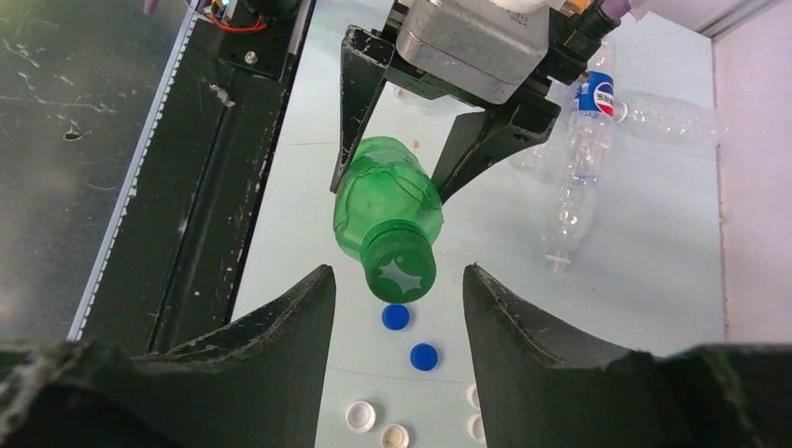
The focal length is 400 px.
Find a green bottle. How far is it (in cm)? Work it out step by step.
Position in the image: (388, 205)
Endpoints: (335, 212), (440, 227)
Span in pixels = √((440 - 335)² + (227 - 212)²) = 106 px
Real span ≈ 5.7 cm
Distance from the camera = focal length × real span / span in pixels = 400 × 5.7 / 106 = 21.5 cm
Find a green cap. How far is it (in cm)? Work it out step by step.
Position in the image: (400, 266)
Endpoints: (390, 230), (409, 302)
Span in pixels = √((409 - 390)² + (302 - 230)²) = 74 px
Real span ≈ 3.1 cm
Distance from the camera = focal length × real span / span in pixels = 400 × 3.1 / 74 = 16.8 cm
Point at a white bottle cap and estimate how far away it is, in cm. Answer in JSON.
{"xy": [361, 414], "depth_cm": 43.3}
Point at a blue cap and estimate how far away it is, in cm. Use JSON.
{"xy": [424, 357], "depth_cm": 45.9}
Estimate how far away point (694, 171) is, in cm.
67.0
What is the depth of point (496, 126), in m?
0.193
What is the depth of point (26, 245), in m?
0.374
